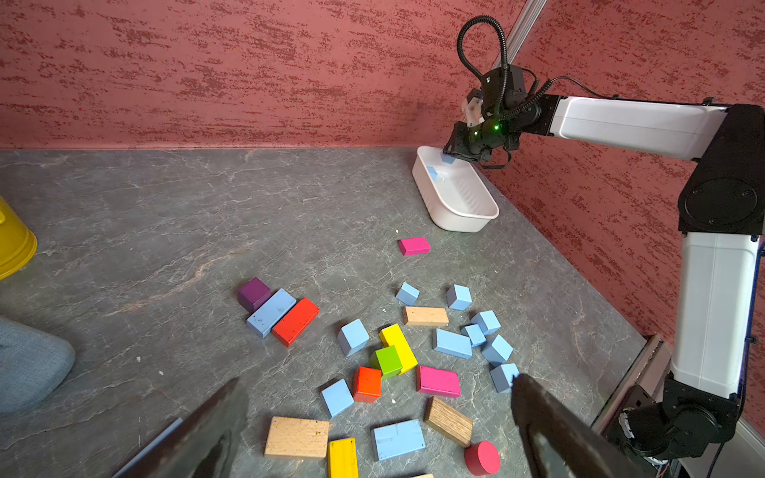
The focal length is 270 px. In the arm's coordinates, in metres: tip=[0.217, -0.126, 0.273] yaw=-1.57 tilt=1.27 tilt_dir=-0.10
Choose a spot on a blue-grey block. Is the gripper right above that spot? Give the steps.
Blue-grey block: pixel (450, 342)
Where the gripper would land: (297, 476)
Error right in the picture ≈ 0.201 m
Error up in the picture ≈ 0.155 m
Picture right, in the arm's axes = (cos(yaw), sin(yaw)) = (cos(-1.57), sin(-1.57)) = (0.001, -1.000)
Picture up, in the arm's axes = (-sin(yaw), cos(yaw)) = (1.000, 0.001)
Move = error right · picture right + error up · picture up = 0.201 · (0.001, -1.000) + 0.155 · (1.000, 0.001) = (0.155, -0.201) m
Goal = tip + move = (0.217, -0.126) + (0.155, -0.201) = (0.372, -0.327) m
Distance to move = √(0.155² + (-0.201)²) = 0.254 m
Lined up (within 0.02 m)? 0.254 ≥ 0.02, so no
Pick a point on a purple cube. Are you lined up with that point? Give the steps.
Purple cube: pixel (256, 292)
Where the gripper would land: (297, 476)
Error right in the picture ≈ -0.092 m
Error up in the picture ≈ 0.170 m
Picture right, in the arm's axes = (cos(yaw), sin(yaw)) = (cos(-1.57), sin(-1.57)) = (0.001, -1.000)
Picture up, in the arm's axes = (-sin(yaw), cos(yaw)) = (1.000, 0.001)
Move = error right · picture right + error up · picture up = -0.092 · (0.001, -1.000) + 0.170 · (1.000, 0.001) = (0.170, 0.092) m
Goal = tip + move = (0.217, -0.126) + (0.170, 0.092) = (0.387, -0.034) m
Distance to move = √(0.170² + 0.092²) = 0.193 m
Lined up (within 0.02 m)? 0.193 ≥ 0.02, so no
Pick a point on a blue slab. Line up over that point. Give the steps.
Blue slab: pixel (277, 306)
Where the gripper would land: (297, 476)
Error right in the picture ≈ -0.063 m
Error up in the picture ≈ 0.165 m
Picture right, in the arm's axes = (cos(yaw), sin(yaw)) = (cos(-1.57), sin(-1.57)) = (0.001, -1.000)
Picture up, in the arm's axes = (-sin(yaw), cos(yaw)) = (1.000, 0.001)
Move = error right · picture right + error up · picture up = -0.063 · (0.001, -1.000) + 0.165 · (1.000, 0.001) = (0.165, 0.063) m
Goal = tip + move = (0.217, -0.126) + (0.165, 0.063) = (0.382, -0.063) m
Distance to move = √(0.165² + 0.063²) = 0.177 m
Lined up before moving (within 0.02 m)? 0.177 ≥ 0.02, so no
